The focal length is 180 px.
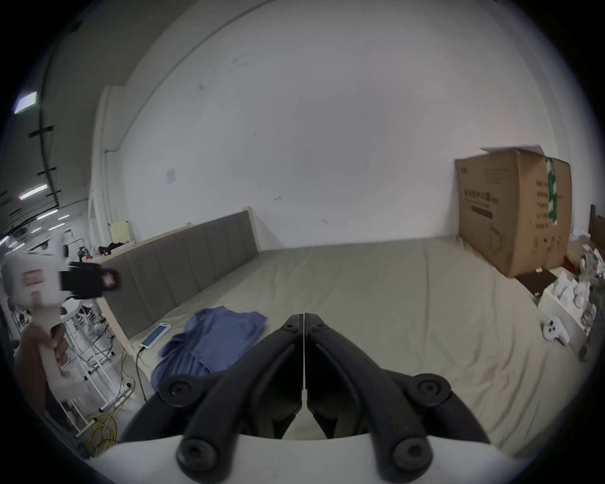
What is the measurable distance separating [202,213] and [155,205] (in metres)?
1.204

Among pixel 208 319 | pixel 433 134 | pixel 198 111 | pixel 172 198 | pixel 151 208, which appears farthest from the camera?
pixel 151 208

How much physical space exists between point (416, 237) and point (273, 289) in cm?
93.6

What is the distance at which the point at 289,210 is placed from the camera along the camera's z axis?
127.9 cm

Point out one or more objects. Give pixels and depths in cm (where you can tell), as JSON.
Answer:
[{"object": "white controller", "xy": [554, 331]}, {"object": "shirt", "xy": [215, 337], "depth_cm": 49.4}, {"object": "large cardboard box", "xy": [511, 212]}, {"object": "phone", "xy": [154, 335]}]

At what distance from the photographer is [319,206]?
3.906ft

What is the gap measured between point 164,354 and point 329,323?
0.536 meters

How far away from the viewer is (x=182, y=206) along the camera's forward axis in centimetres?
172.2

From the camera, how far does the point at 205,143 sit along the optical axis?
1369 mm

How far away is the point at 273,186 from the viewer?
4.137 feet

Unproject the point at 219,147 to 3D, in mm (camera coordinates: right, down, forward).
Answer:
(-726, -830, 1325)

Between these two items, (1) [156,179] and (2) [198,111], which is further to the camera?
(1) [156,179]

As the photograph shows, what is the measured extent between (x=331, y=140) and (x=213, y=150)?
3.490 feet

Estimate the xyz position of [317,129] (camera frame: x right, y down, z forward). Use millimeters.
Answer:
(101, -740, 1023)

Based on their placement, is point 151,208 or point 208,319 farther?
point 151,208

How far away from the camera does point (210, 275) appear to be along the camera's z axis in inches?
37.33

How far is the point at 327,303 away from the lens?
596 millimetres

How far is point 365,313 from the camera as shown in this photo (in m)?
0.502
